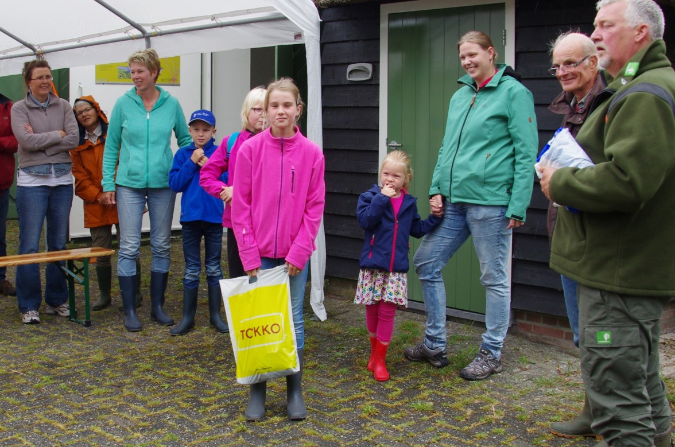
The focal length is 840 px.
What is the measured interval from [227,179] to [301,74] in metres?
2.03

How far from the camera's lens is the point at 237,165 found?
4.55 m

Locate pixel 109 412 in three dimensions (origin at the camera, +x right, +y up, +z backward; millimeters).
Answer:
(-1255, -1046, -4504)

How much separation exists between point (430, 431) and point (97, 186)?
12.9 feet

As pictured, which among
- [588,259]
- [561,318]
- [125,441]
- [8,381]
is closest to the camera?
[588,259]

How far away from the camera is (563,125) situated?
4.16m

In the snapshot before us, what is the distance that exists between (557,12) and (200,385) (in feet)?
11.8

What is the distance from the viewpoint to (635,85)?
2993mm

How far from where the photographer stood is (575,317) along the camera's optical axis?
195 inches

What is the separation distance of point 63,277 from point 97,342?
1.12 m

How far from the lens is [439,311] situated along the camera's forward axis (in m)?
5.51

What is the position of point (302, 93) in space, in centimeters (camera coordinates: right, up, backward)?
(-34, 122, -788)

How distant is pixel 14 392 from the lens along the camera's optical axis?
4.80 meters

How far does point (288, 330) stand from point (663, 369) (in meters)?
2.84

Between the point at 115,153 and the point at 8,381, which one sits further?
the point at 115,153

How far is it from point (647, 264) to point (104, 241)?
17.0 ft

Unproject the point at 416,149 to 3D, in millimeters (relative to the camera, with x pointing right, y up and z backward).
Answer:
(644, 611, -7038)

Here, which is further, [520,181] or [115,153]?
[115,153]

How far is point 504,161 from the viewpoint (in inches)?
203

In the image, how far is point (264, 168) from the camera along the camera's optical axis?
4.52 metres

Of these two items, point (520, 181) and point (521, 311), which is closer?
point (520, 181)

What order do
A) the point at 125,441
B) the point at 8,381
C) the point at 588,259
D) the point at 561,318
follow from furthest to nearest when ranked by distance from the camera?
the point at 561,318 → the point at 8,381 → the point at 125,441 → the point at 588,259

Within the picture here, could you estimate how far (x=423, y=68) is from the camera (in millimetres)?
6943
